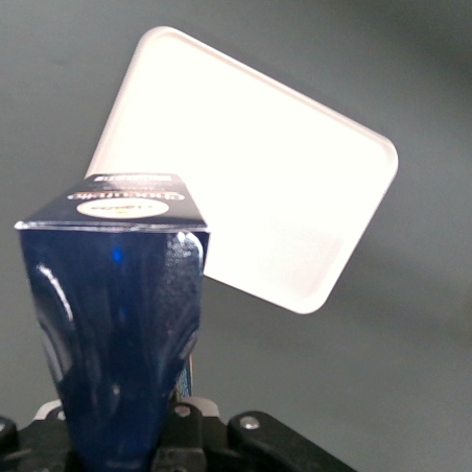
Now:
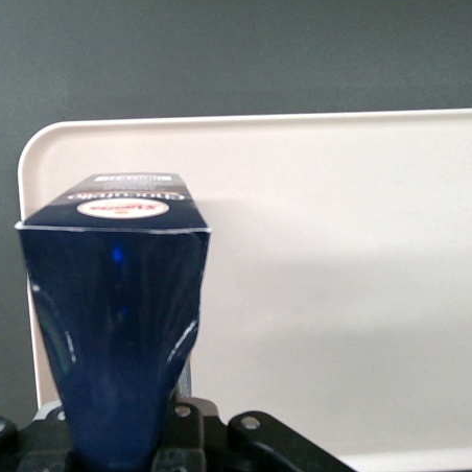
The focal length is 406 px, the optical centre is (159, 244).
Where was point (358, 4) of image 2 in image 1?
[321, 28]
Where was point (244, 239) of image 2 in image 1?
[219, 126]
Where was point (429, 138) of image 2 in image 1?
[330, 113]
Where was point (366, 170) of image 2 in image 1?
[293, 116]
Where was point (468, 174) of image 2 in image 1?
[342, 141]
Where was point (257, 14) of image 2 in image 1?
[270, 10]
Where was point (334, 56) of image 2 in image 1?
[300, 50]
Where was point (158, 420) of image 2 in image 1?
on the gripper
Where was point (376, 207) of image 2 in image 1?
[291, 138]
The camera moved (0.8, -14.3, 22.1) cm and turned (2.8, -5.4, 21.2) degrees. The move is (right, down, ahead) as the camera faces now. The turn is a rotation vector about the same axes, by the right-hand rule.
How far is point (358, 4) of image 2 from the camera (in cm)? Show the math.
In image 1: (321, 28)
Lens distortion: small
With the camera's turn undone = (321, 28) rotated by (-2.8, 5.4, -21.2) degrees = (273, -5)
Disparity in x = 273 - 358 = -85 px
Pixels from centre = 273 - 159 = 114 px
Depth = (focal length * move right - pixels from centre * move ahead) / disparity = (406 * 0.8 - 114 * 22.1) / (-85) = (324.8 - 2519.4) / (-85) = -2194.6 / (-85) = 25.8 cm
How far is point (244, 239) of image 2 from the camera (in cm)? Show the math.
In image 1: (219, 126)
Lens distortion: small
With the camera's turn undone = (219, 126) rotated by (-2.8, 5.4, -21.2) degrees = (213, 125)
Disparity in y = 125 - 239 = -114 px
Pixels from centre = 125 - 244 = -119 px
Depth = (focal length * move down - pixels from centre * move ahead) / disparity = (406 * (-14.3) - (-119) * 22.1) / (-114) = (-5805.8 - (-2629.9)) / (-114) = -3175.9 / (-114) = 27.9 cm
